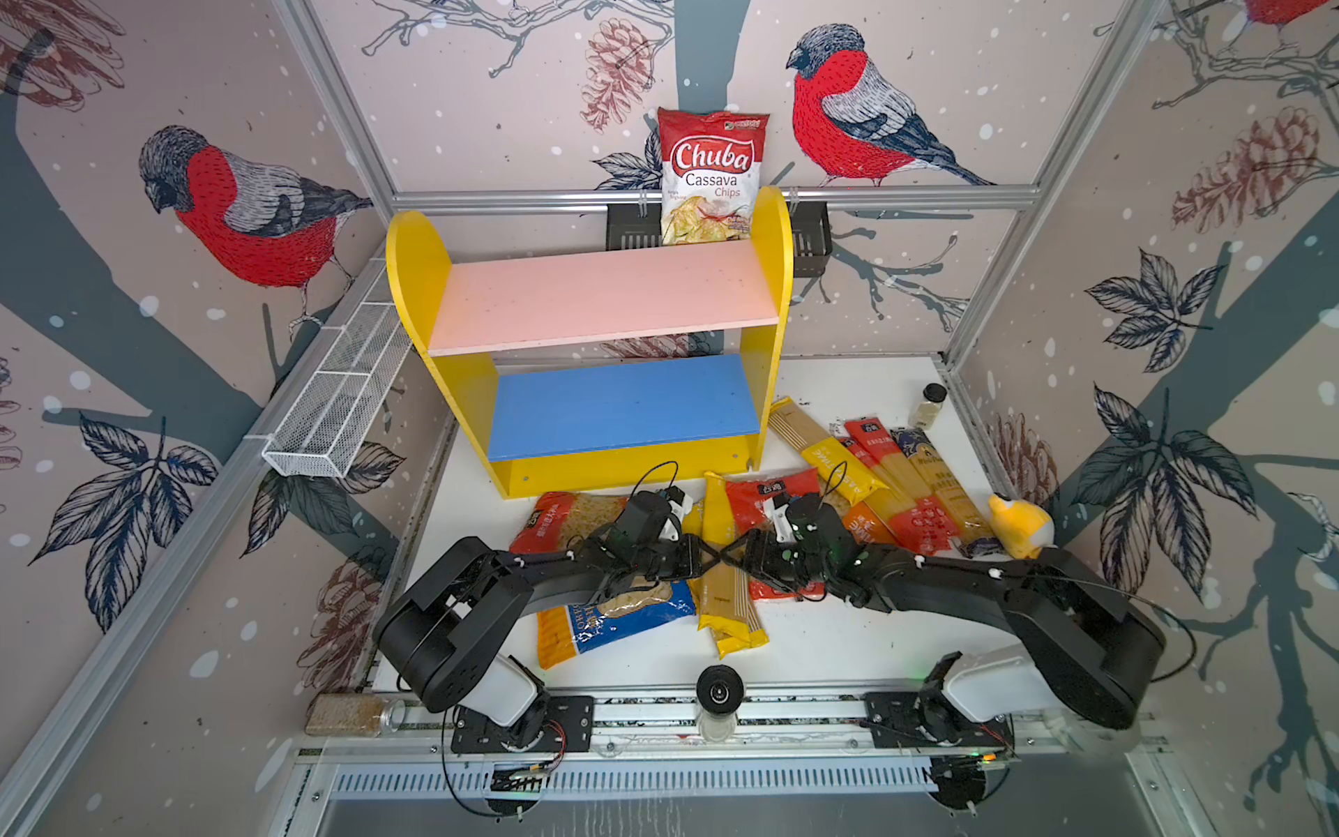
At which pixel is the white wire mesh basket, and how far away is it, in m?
(318, 432), 0.712 m
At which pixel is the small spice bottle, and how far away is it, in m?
(927, 409), 1.049 m
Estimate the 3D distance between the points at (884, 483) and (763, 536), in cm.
29.5
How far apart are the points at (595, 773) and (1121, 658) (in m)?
0.65
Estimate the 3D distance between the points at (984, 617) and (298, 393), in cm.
88.3
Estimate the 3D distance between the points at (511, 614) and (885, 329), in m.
1.06
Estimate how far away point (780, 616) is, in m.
0.85
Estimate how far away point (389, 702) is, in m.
0.74
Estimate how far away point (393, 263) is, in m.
0.63
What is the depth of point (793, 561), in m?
0.75
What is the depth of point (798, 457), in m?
1.02
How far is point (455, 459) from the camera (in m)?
1.07
